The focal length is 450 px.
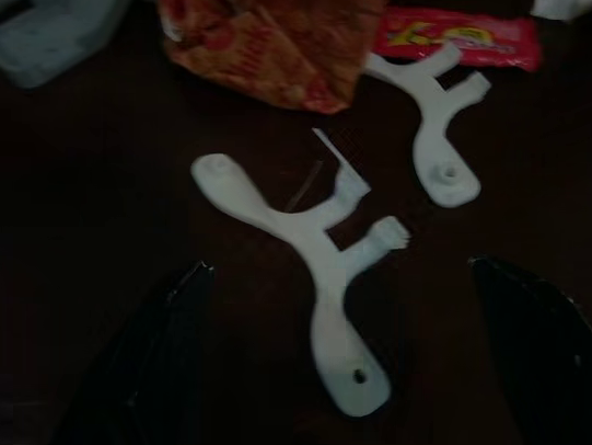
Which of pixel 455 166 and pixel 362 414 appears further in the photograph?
pixel 455 166

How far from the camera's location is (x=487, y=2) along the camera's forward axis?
0.229 meters

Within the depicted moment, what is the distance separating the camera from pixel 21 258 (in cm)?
16.3

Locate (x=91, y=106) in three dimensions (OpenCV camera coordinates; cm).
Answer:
(-9.2, -5.2, 19.8)

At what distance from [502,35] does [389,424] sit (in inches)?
7.17

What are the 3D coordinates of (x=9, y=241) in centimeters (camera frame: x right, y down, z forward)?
(-10.8, 0.7, 16.7)

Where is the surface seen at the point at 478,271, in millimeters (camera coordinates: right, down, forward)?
(43, 11, 104)

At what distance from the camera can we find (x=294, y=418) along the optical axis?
0.137m

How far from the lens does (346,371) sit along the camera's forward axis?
142 mm

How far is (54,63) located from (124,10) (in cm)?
4.4

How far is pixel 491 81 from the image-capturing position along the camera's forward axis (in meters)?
0.203

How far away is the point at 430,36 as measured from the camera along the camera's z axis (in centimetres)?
21.0

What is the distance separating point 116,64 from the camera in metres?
0.211

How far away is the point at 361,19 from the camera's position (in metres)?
0.163

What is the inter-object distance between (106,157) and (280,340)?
0.105 m

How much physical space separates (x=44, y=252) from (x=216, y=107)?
91 mm

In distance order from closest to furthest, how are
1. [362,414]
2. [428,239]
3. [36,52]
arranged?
[362,414]
[428,239]
[36,52]

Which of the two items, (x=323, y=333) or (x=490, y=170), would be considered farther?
(x=490, y=170)

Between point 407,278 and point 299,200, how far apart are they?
0.051 meters

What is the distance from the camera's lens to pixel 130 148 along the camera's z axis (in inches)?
7.35

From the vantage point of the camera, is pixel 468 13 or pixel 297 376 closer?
pixel 297 376

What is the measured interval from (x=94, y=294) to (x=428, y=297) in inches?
4.60

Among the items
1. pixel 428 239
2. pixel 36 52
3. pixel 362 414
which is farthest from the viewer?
pixel 36 52
